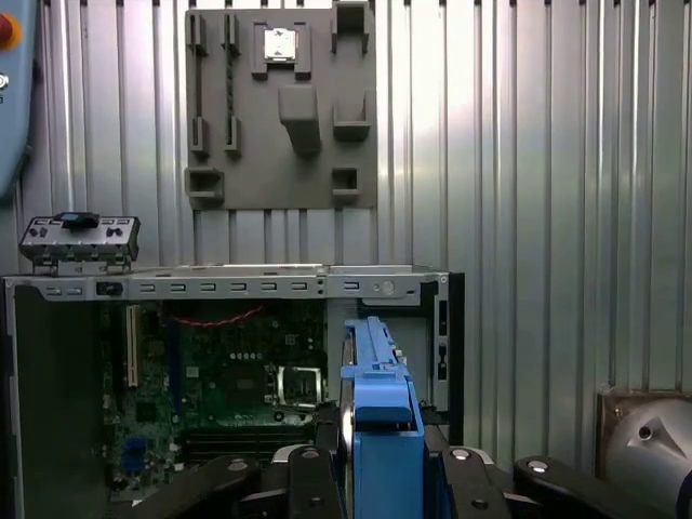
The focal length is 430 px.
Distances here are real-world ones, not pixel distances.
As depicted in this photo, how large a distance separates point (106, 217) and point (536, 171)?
437 millimetres

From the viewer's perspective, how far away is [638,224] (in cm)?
48.2

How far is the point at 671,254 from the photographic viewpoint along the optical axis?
484 mm

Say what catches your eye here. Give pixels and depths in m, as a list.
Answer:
- grey fixture plate (282, 108): 0.330 m
- disk (378, 416): 0.127 m

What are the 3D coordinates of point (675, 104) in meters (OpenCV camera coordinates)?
(0.373, -0.182, 0.479)

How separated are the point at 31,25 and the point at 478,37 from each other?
0.470 m

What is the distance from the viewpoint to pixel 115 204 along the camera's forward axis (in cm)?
47.3

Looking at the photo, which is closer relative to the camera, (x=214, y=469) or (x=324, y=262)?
(x=214, y=469)

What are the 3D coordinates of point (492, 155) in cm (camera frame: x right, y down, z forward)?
(16.4, -12.2, 47.6)

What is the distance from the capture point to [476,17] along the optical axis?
47.2 cm

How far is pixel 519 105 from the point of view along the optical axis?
475 mm

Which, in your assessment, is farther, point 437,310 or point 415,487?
point 437,310

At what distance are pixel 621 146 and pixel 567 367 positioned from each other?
0.845 ft

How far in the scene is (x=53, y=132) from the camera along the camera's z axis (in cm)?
46.9

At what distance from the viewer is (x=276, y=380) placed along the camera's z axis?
1.524 feet

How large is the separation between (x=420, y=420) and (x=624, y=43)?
21.31 inches

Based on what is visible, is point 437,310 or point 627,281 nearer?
point 437,310

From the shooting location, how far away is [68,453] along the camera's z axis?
1.286 feet
